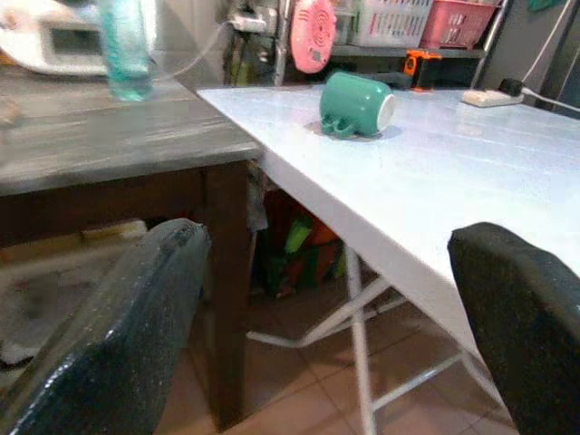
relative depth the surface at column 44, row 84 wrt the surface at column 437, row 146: 10.1 cm.
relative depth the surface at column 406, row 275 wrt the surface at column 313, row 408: -59.2 cm.
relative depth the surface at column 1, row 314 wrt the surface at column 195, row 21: -23.2 cm.
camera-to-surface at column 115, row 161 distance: 40.4 cm.
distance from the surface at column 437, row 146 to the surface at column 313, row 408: 70.2 cm.
